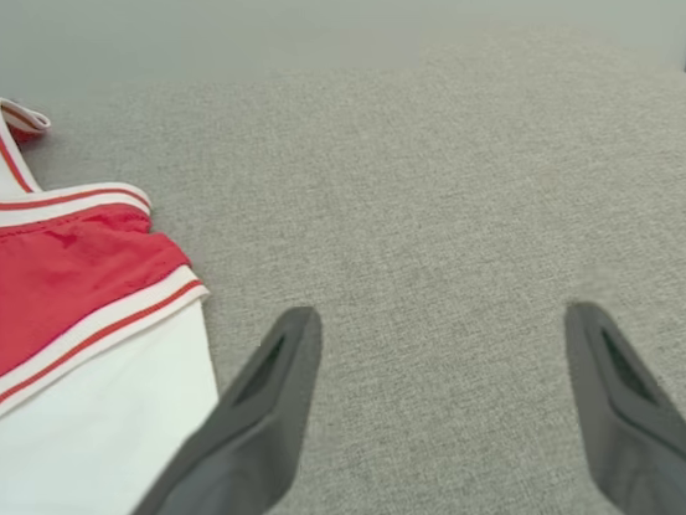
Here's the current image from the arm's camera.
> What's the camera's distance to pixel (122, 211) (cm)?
about 27.8 cm
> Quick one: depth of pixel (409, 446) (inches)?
about 7.8 in
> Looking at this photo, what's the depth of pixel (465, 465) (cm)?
about 19.1 cm
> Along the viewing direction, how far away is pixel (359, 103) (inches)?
about 15.0 in
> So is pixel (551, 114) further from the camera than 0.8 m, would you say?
no
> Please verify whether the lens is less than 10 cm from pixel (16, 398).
no
